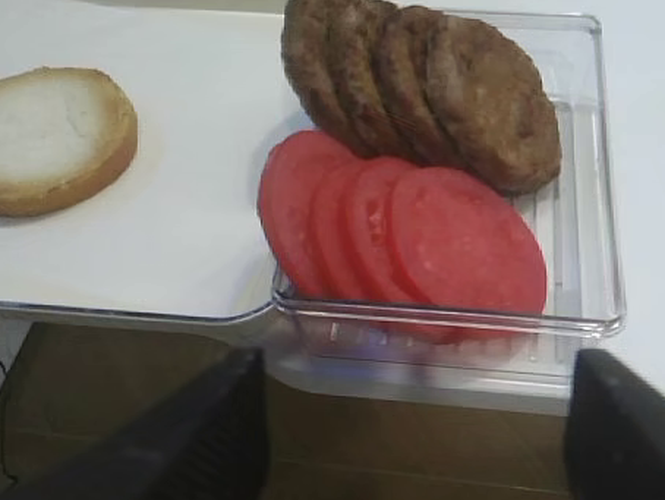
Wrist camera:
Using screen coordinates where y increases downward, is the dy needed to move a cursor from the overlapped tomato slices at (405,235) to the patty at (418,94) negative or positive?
negative
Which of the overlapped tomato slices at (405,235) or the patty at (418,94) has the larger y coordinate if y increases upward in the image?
the patty
